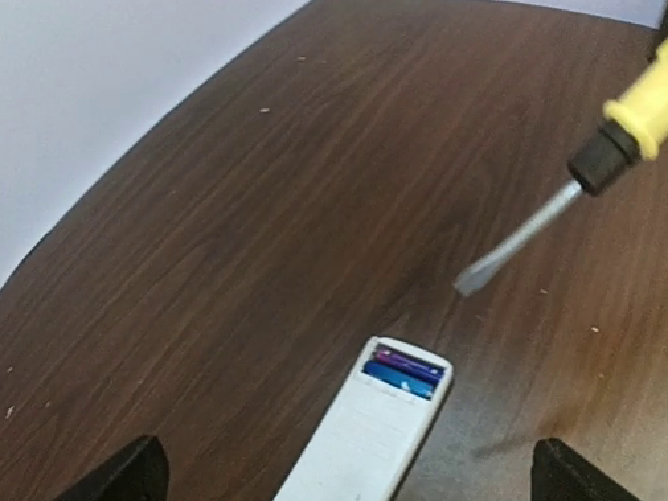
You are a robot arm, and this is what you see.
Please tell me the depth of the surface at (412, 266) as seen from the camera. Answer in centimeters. That's 30.7 centimeters.
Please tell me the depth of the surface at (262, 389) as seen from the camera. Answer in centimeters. That's 28.0 centimeters.
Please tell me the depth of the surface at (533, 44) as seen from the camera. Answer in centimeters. That's 43.8 centimeters.
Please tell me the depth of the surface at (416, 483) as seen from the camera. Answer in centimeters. That's 21.9 centimeters.
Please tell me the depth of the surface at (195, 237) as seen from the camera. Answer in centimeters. That's 38.6 centimeters.
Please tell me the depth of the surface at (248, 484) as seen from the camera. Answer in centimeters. That's 24.2 centimeters.
